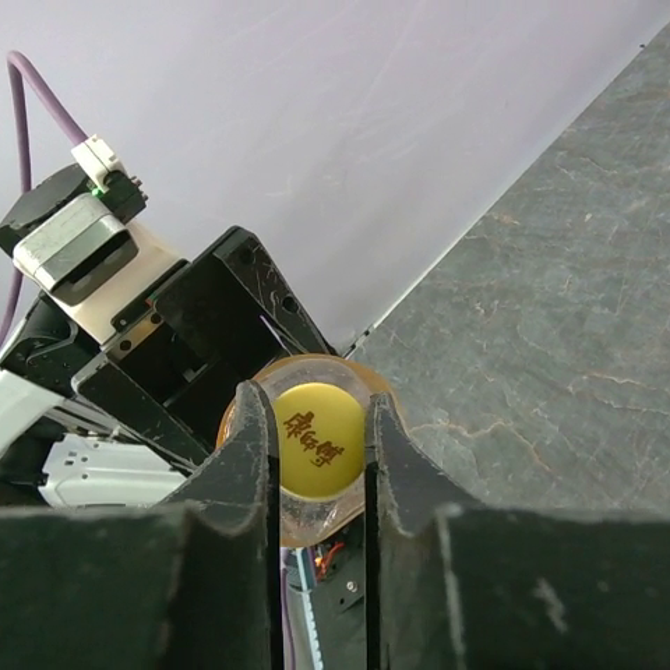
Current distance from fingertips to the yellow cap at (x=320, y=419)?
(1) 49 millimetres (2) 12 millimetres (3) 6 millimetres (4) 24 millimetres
(4)
